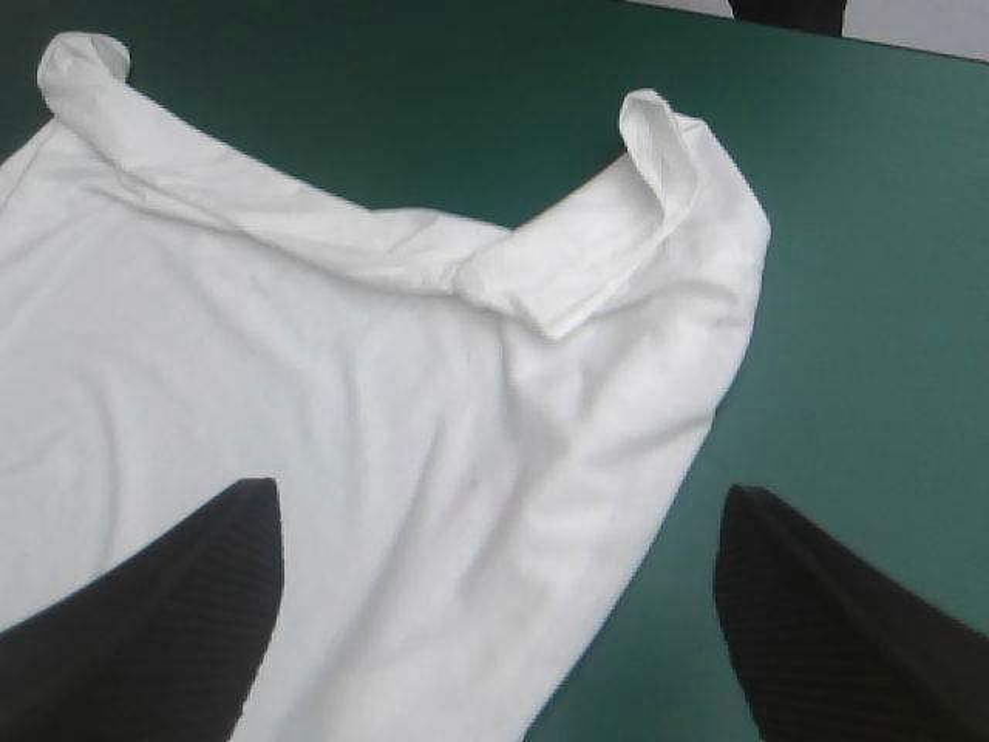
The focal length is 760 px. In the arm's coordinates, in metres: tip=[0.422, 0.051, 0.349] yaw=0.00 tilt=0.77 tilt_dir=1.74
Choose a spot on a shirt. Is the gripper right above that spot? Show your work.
Shirt: pixel (309, 385)
Where the gripper would land: (579, 615)
Gap right in the picture ~ -0.148 m
Gap up in the picture ~ 0.120 m
Picture right, in the arm's axes = (cos(yaw), sin(yaw)) = (cos(0.00), sin(0.00)) = (1.000, 0.000)
Picture up, in the arm's axes = (-sin(yaw), cos(yaw)) = (0.000, 1.000)
Move = gap right * picture right + gap up * picture up = -0.148 * (1.000, 0.000) + 0.120 * (0.000, 1.000) = (-0.148, 0.120) m
Target = tip + move = (0.422, 0.051) + (-0.148, 0.120) = (0.274, 0.171) m
Length of the move = sqrt((-0.148)**2 + 0.120**2) = 0.191 m
Lined up (within 0.02 m)? 0.191 >= 0.02, so no
